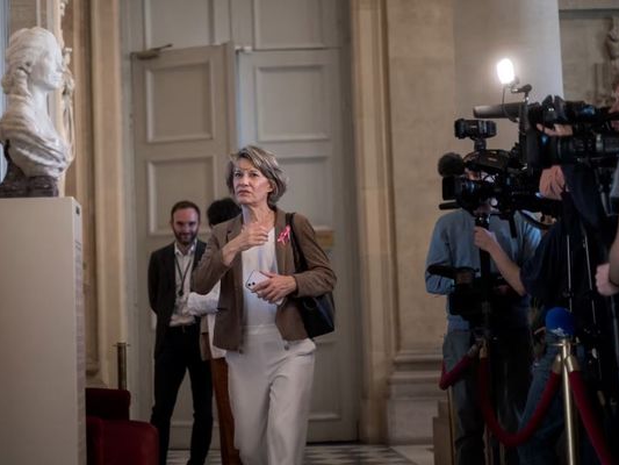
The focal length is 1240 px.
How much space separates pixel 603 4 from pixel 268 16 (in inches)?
154

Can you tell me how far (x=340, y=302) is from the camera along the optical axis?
10.0 meters

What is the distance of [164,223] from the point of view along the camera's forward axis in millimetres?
10054

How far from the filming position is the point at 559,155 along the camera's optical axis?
392 centimetres

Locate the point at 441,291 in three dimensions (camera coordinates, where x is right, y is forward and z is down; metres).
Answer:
(0.66, 6.20, 0.29)

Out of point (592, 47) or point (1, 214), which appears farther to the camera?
point (592, 47)

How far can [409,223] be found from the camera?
9711mm

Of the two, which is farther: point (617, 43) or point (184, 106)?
point (617, 43)

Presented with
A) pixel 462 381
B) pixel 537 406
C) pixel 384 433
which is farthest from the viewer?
pixel 384 433

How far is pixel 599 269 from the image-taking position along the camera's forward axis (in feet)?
12.1

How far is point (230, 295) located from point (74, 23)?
5054 mm

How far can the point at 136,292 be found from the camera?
392 inches

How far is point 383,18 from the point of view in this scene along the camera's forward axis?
9.93 metres

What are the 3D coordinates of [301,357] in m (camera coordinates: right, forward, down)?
(-0.03, 5.10, 0.51)

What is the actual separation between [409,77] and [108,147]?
2439 millimetres

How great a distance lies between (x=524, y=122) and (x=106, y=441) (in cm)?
244

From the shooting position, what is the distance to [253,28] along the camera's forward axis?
10.3 meters

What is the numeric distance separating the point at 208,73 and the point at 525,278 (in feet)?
18.9

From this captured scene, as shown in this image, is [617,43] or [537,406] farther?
[617,43]

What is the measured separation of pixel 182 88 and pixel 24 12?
295cm

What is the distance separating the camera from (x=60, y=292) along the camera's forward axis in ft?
16.2

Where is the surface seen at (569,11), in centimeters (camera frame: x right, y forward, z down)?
(261, 1241, -222)

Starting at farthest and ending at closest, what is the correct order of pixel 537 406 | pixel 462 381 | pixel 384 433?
pixel 384 433 → pixel 462 381 → pixel 537 406
